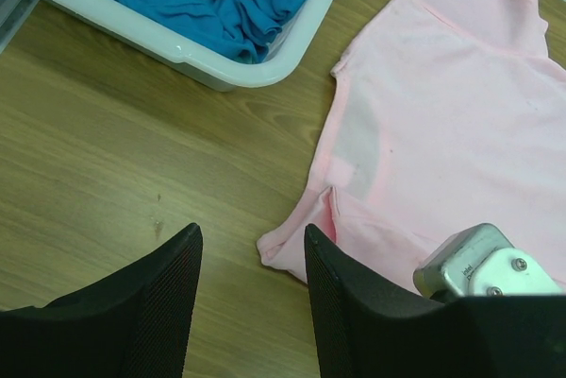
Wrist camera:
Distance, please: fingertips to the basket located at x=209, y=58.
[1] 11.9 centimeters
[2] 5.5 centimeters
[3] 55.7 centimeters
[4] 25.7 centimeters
[1]
